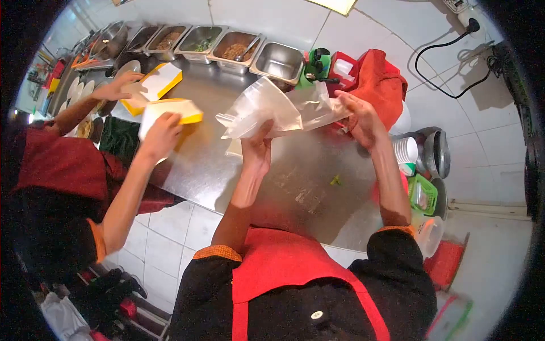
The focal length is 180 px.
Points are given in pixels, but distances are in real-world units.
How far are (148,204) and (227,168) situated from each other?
44.6cm

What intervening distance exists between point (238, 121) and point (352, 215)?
1.756 feet

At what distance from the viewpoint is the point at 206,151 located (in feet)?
1.783

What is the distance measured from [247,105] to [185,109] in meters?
0.248

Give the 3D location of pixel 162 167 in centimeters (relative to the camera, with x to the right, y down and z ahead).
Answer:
(-43.7, -3.9, 58.7)

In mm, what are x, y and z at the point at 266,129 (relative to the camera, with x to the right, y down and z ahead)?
(-13, -94, 334)

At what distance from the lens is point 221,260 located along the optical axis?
0.328 metres

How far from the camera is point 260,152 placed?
347 millimetres

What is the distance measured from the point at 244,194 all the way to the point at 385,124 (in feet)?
1.468

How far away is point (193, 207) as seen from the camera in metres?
1.350

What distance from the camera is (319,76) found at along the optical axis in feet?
1.518

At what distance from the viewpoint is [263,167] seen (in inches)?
14.37

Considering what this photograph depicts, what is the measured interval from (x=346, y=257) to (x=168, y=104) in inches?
75.65

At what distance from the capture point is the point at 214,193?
21.40 inches

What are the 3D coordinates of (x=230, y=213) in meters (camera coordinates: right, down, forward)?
(-0.094, 0.078, 0.366)

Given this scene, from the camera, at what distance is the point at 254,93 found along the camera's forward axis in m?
0.307

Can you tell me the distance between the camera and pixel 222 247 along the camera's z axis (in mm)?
343
